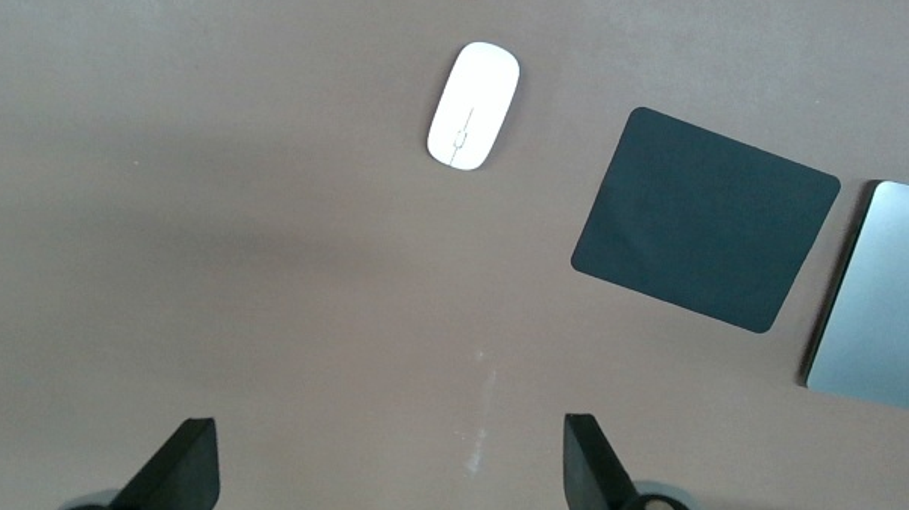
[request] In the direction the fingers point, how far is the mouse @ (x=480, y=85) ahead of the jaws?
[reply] 36.5 centimeters
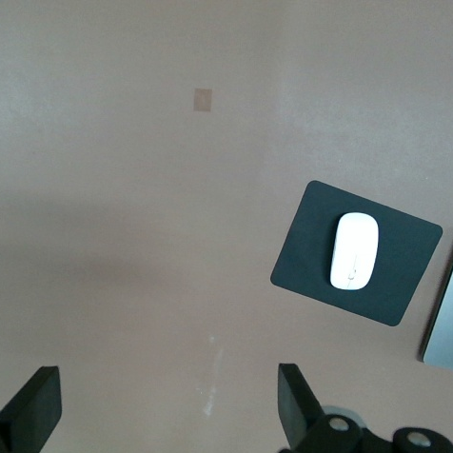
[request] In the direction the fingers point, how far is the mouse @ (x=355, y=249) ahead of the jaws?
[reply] 34.4 centimeters
